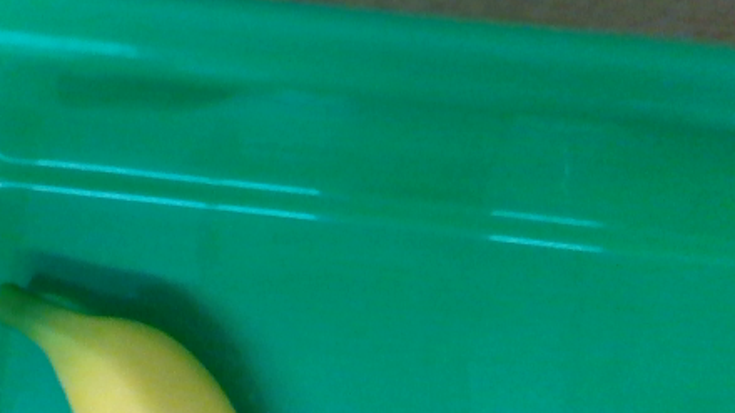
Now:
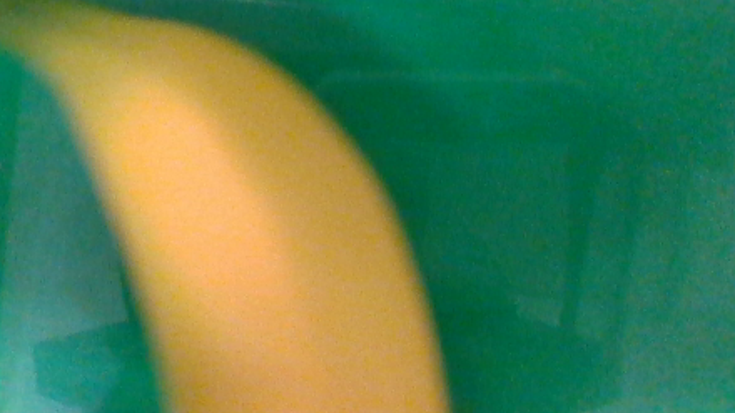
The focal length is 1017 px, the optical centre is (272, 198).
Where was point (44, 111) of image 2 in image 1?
[27, 358]
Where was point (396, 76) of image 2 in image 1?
[234, 335]
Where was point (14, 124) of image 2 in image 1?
[9, 366]
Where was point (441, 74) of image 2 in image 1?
[260, 334]
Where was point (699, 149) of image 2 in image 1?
[407, 377]
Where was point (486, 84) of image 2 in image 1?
[286, 340]
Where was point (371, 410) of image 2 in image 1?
out of view
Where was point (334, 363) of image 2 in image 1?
out of view
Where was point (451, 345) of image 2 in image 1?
out of view
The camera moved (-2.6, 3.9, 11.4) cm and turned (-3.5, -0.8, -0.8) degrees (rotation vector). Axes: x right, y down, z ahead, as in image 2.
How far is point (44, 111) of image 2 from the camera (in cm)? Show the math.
Same point in image 1: (27, 358)
Lens distortion: small
Without the rotation = (27, 358) rotated by (3.5, 0.8, 0.8) degrees = (42, 291)
Parallax in y = 291 − 111 = 180 px
Pixels from centre = 291 − 198 = 93 px
Depth = (focal length × move down − pixels from centre × move ahead) / parallax = (1017 × 3.9 − 93 × 11.4) / 180 = (3966.3 − 1060.2) / 180 = 2906.1 / 180 = 16.1 cm
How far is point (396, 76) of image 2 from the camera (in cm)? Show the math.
Same point in image 1: (234, 335)
Lens distortion: small
Without the rotation = (234, 335) rotated by (3.5, 0.8, 0.8) degrees = (247, 272)
Parallax in y = 272 − 76 = 196 px
Pixels from centre = 272 − 198 = 74 px
Depth = (focal length × move down − pixels from centre × move ahead) / parallax = (1017 × 3.9 − 74 × 11.4) / 196 = (3966.3 − 843.6) / 196 = 3122.7 / 196 = 15.9 cm
